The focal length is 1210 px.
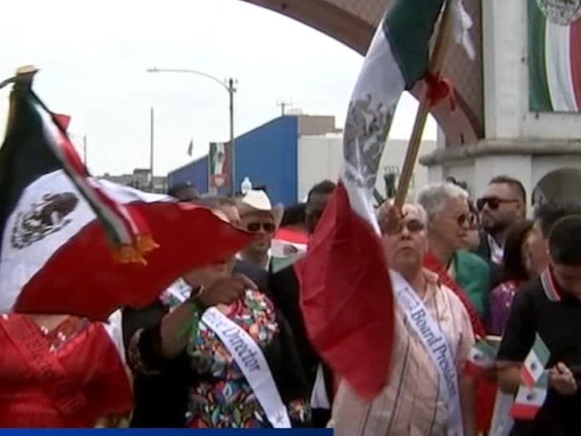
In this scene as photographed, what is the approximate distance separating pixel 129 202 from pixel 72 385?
857 mm

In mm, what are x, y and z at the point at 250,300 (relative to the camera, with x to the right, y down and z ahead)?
(-159, 327, 4826)

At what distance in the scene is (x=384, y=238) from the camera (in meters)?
4.90

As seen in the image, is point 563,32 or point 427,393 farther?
point 563,32

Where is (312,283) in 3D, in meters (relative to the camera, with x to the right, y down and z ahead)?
(0.09, 0.26, 4.88)

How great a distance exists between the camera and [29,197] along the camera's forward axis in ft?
12.9

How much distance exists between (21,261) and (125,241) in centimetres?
34

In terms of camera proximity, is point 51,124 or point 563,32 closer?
point 51,124

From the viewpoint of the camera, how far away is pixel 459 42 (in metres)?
4.97

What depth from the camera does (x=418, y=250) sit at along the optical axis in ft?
16.1

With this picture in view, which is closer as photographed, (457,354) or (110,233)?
(110,233)

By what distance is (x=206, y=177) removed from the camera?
5064 centimetres

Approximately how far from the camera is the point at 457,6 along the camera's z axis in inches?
184

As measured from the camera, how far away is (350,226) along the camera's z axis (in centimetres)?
457

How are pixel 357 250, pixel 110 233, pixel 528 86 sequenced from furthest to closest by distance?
pixel 528 86, pixel 357 250, pixel 110 233

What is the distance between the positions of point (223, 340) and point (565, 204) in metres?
2.10

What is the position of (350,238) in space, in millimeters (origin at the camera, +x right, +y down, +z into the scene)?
(226, 75, 4595)

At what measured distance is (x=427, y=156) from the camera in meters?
20.0

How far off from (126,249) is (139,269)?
158mm

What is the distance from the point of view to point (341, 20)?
58.8ft

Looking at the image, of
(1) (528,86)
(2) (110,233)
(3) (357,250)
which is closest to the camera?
(2) (110,233)

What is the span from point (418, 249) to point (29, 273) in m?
1.71

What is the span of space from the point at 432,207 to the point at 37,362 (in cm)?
208
